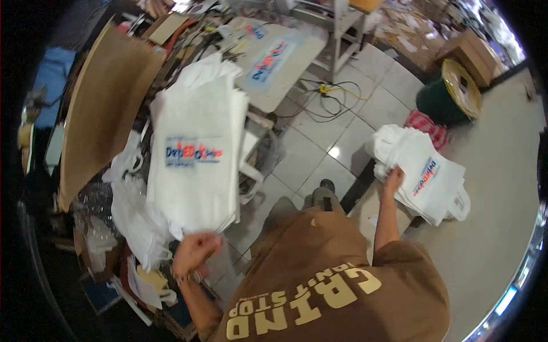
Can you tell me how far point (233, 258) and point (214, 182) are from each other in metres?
1.254

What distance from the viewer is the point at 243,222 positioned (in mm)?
1436

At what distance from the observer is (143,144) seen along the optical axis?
0.752 meters

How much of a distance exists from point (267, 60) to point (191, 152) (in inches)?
18.22

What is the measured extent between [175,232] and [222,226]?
24.8cm

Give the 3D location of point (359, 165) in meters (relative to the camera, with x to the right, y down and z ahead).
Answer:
(0.550, -0.041, 1.197)

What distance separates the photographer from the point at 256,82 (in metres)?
0.607

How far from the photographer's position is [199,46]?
65.8 cm

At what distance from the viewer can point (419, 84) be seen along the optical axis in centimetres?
109.3

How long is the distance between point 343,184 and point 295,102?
2.374 ft

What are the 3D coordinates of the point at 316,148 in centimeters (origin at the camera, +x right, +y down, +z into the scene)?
(24.1, -17.6, 128.8)

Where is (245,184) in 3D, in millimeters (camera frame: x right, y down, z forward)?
(-205, 70, 914)

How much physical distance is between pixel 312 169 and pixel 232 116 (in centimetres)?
95.8

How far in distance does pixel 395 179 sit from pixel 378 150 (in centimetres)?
24.5

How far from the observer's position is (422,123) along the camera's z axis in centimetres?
102.0

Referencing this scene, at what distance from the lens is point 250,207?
1419 millimetres

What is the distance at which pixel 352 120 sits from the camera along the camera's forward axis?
4.040 ft

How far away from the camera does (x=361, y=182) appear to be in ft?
3.686
